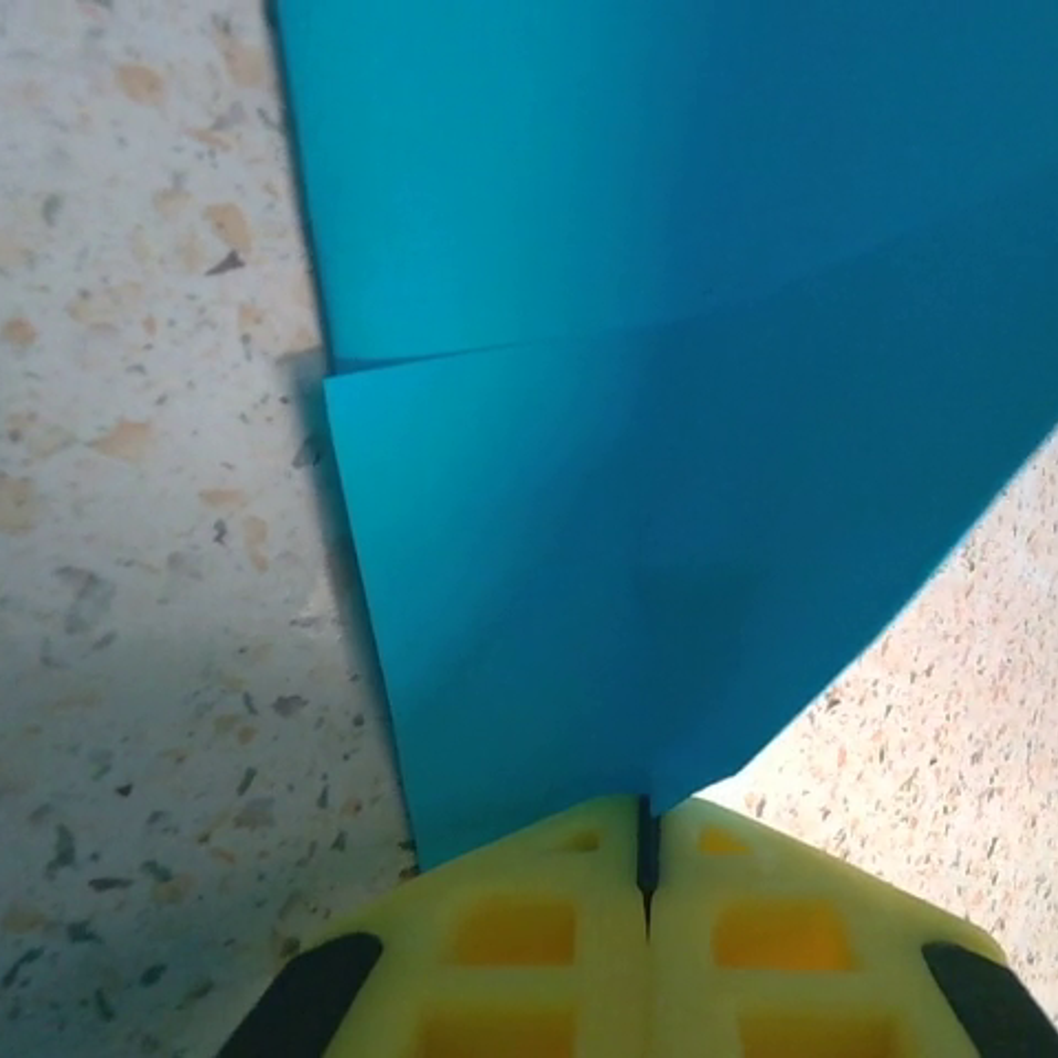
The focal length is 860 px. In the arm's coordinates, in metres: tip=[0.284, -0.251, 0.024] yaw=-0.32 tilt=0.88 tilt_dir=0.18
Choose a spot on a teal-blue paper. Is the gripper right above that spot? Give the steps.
Teal-blue paper: pixel (715, 292)
Where the gripper would land: (563, 804)
Gap right in the image ≈ 0.008 m
Gap up in the image ≈ 0.059 m
Image right, in the arm's axes = (cos(yaw), sin(yaw)) = (cos(-0.32), sin(-0.32)) = (0.949, -0.315)
Image up, in the arm's axes = (-sin(yaw), cos(yaw)) = (0.315, 0.949)
Move = gap right * image right + gap up * image up = 0.008 * (0.949, -0.315) + 0.059 * (0.315, 0.949) = (0.026, 0.053) m
New position = tip + move = (0.284, -0.251) + (0.026, 0.053) = (0.310, -0.198) m
Distance to move = sqrt(0.026^2 + 0.053^2) = 0.059 m
Lined up (within 0.02 m)? 0.059 >= 0.02, so no
